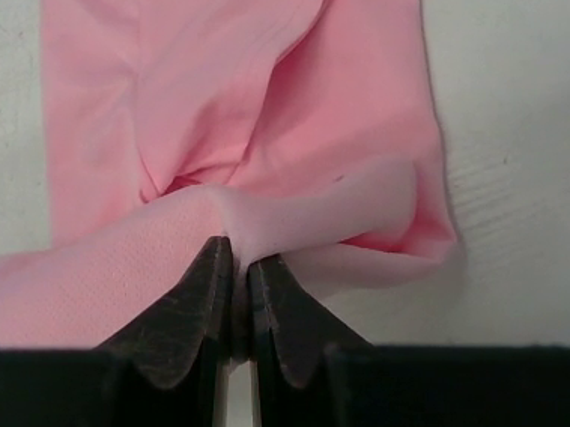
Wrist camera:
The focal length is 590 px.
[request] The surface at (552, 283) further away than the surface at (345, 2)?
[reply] No
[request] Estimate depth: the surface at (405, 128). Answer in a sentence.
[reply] The surface at (405, 128) appears at a camera distance of 10.9 inches.
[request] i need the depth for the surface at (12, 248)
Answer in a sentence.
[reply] The distance between the lens and the surface at (12, 248) is 14.1 inches.
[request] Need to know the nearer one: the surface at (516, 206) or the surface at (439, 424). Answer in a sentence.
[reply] The nearer to the camera, of the surface at (516, 206) and the surface at (439, 424), is the surface at (439, 424).
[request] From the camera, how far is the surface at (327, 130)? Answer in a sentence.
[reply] Along the camera's viewing axis, the surface at (327, 130) is 11.4 inches out.
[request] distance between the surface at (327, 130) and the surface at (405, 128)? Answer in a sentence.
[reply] The surface at (405, 128) lies at a distance from the surface at (327, 130) of about 1.5 inches.
